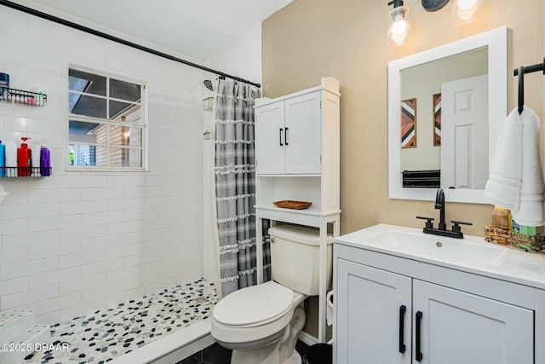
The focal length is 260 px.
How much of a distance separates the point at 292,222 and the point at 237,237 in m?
0.60

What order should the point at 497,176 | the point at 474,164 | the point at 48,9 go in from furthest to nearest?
1. the point at 48,9
2. the point at 474,164
3. the point at 497,176

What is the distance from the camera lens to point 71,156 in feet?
7.45

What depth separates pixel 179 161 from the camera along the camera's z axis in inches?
114

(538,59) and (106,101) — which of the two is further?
(106,101)

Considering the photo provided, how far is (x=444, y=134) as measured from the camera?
135cm

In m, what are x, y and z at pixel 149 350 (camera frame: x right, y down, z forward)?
(-0.80, 1.10, 1.68)

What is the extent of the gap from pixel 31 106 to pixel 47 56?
0.43 metres

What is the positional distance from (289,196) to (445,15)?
1.42m

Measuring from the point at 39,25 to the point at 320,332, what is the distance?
10.1ft

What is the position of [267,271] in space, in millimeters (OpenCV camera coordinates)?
(-40, 770, 2217)

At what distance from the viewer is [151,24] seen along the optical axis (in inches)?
92.4

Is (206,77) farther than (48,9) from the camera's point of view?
Yes

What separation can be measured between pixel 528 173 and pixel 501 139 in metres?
0.15

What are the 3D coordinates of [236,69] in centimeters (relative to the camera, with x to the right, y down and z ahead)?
(-37, -114, 262)

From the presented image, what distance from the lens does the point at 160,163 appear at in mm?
2736

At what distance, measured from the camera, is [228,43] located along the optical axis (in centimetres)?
269

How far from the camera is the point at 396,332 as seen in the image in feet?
3.49

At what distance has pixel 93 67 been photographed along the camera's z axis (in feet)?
7.57

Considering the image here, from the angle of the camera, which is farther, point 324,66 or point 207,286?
point 207,286

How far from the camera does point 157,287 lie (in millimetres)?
2699

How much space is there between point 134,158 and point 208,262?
1.41m

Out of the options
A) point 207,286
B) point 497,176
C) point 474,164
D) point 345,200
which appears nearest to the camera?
point 497,176
